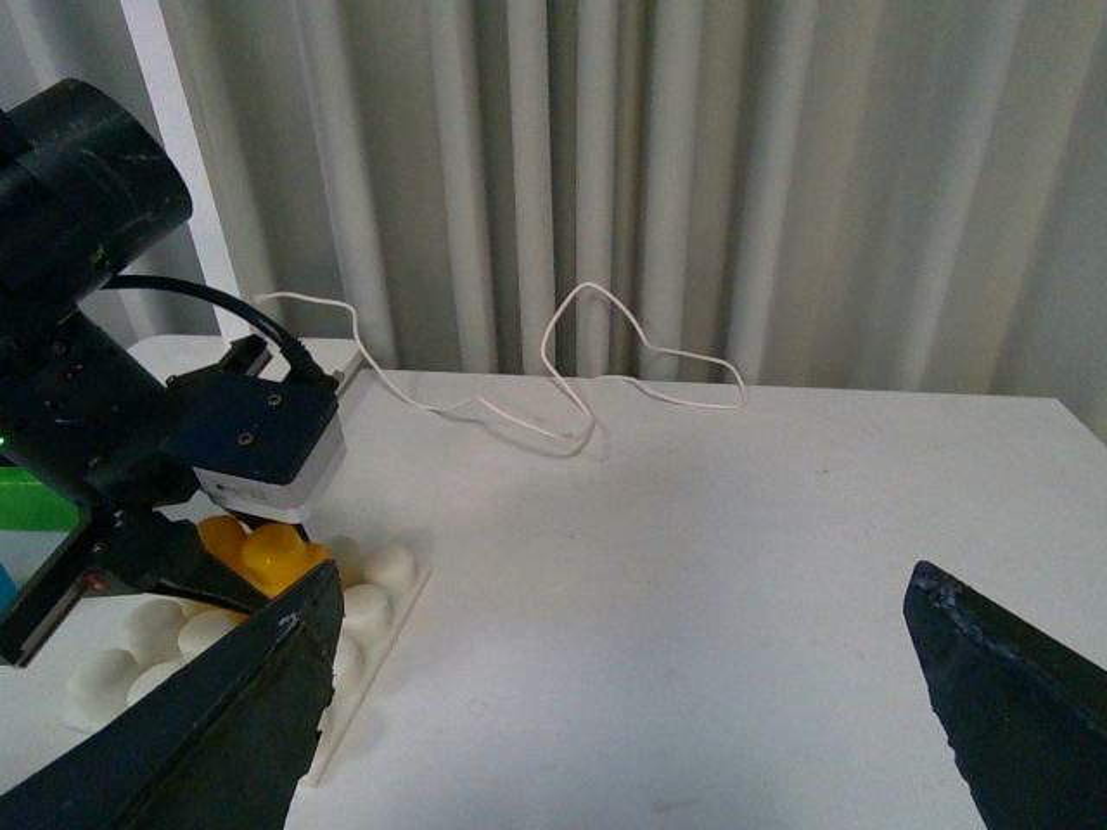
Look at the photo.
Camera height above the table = 10.8in
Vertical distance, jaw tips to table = 8.0in
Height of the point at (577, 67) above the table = 9.2in
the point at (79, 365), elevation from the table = 6.8in
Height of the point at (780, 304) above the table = 2.2in
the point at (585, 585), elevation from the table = 0.0in
